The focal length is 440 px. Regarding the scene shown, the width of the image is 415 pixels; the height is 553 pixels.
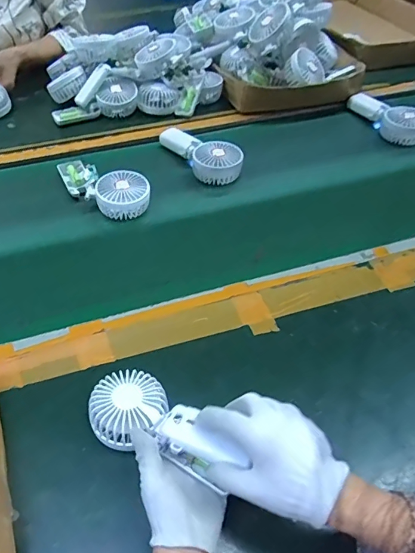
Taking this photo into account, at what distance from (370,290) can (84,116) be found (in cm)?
64.7

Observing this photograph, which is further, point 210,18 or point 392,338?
point 210,18

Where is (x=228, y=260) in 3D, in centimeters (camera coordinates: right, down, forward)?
(3.1, -2.3, 72.3)

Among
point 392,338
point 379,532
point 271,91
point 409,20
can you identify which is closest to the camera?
point 379,532

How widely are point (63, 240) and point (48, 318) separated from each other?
0.430 ft

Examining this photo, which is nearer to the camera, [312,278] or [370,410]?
[370,410]

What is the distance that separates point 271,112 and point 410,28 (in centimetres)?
70.2

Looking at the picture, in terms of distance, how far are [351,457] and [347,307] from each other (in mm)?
213

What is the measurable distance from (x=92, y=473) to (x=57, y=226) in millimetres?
423

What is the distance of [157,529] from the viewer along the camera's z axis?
1.203ft

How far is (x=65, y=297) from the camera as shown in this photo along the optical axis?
70.2cm

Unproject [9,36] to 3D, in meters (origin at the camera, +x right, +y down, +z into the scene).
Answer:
(-0.436, -0.521, 0.974)

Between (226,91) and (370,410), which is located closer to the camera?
(370,410)

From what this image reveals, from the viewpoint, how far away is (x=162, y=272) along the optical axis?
735mm

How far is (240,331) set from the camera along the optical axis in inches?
23.59

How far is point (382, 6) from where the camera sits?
1443 mm

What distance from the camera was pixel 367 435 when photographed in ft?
1.683

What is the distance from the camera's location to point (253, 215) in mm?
723

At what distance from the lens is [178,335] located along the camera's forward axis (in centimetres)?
58.4

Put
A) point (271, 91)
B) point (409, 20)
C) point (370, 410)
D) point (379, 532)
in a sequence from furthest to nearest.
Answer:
1. point (409, 20)
2. point (271, 91)
3. point (370, 410)
4. point (379, 532)

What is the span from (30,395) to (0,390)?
36 millimetres

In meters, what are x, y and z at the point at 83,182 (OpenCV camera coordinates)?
(-0.219, -0.163, 0.771)

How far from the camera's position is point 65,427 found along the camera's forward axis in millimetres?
486
